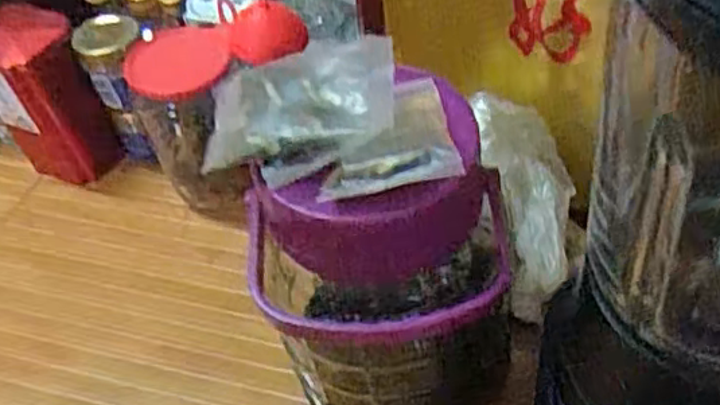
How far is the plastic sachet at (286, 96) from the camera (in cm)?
38.3
